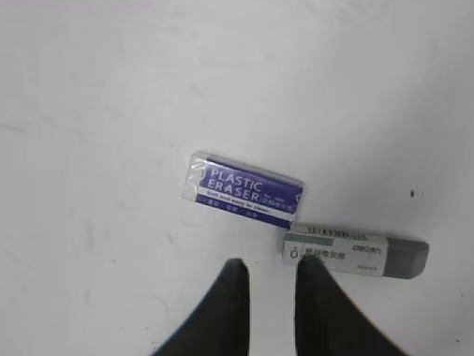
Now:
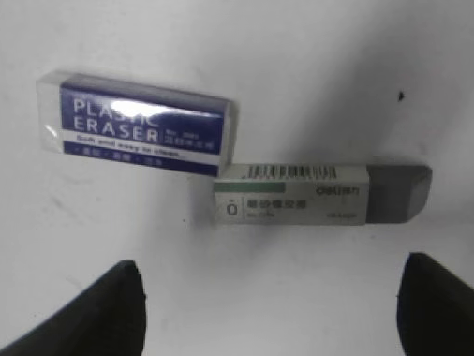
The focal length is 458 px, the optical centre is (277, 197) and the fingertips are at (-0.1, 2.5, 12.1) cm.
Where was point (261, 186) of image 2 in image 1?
[317, 240]
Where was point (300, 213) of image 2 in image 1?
[339, 262]
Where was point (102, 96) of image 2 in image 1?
[230, 169]
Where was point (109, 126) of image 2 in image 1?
[229, 187]
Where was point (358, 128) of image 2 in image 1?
[383, 211]
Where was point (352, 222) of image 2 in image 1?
[374, 273]
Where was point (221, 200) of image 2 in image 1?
[288, 246]
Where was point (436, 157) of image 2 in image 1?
[432, 238]
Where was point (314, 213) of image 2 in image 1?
[349, 263]
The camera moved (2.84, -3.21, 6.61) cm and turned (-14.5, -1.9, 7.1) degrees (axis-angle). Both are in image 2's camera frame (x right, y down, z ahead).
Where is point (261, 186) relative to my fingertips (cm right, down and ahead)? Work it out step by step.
Same point in image 1: (317, 240)
Lens distortion: small
With the camera's turn undone = (317, 240) rotated by (14.5, 1.9, -7.1) degrees = (331, 117)
Parallax in x = 331 - 261 = 70 px
Pixels from centre = 331 - 277 = 54 px
Depth = (focal length * move right - pixels from centre * move ahead) / parallax = (458 * 2.84 - 54 * 6.61) / 70 = (1300.72 - 356.94) / 70 = 943.78 / 70 = 13.5 cm
Right of the camera = (x - centre x) * depth / focal length = (261 - 277) * 13.5 / 458 = -0.5 cm
Down from the camera = (y - centre y) * depth / focal length = (186 - 197) * 13.5 / 458 = -0.3 cm
From the fingertips = (right, down, depth) - fingertips = (-0.5, -0.3, 13.5) - (-0.1, 2.5, 12.1) = (-0.4, -2.8, 1.4) cm
If I closed now, would that point be between the fingertips? no
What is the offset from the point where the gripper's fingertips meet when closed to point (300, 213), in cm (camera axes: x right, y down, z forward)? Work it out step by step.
Same point in image 1: (339, 262)
Lens distortion: small
With the camera's turn undone = (339, 262) rotated by (14.5, 1.9, -7.1) degrees = (355, 137)
Parallax in y = 137 - 213 = -76 px
Pixels from centre = 137 - 197 = -60 px
Depth = (focal length * move down - pixels from centre * move ahead) / parallax = (458 * (-3.21) - (-60) * 6.61) / (-76) = (-1470.18 - (-396.6)) / (-76) = -1073.58 / (-76) = 14.1 cm
Right of the camera = (x - centre x) * depth / focal length = (300 - 277) * 14.1 / 458 = 0.7 cm
Down from the camera = (y - centre y) * depth / focal length = (213 - 197) * 14.1 / 458 = 0.5 cm
From the fingertips = (right, down, depth) - fingertips = (0.7, 0.5, 14.1) - (-0.1, 2.5, 12.1) = (0.8, -2.0, 2.0) cm
If I closed now, would that point be between the fingertips? no
